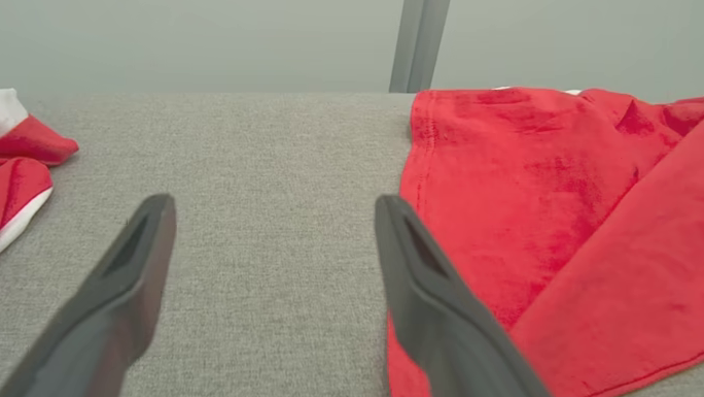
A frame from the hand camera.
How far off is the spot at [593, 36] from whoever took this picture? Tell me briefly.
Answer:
The camera is 87.4 cm from the spot at [593, 36].
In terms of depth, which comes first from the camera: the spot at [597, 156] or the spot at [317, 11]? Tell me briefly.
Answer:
The spot at [597, 156] is closest.
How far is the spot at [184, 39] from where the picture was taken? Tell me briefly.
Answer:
The spot at [184, 39] sits about 70.0 cm away.
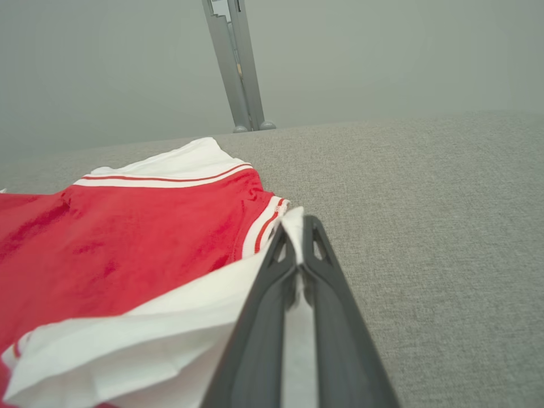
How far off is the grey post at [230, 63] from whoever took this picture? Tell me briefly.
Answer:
The camera is 59.7 cm from the grey post at [230, 63].
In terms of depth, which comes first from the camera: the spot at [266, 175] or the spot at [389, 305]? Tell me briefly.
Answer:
The spot at [389, 305] is closest.
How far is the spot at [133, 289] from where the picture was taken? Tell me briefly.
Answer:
The spot at [133, 289] sits about 17.8 cm away.
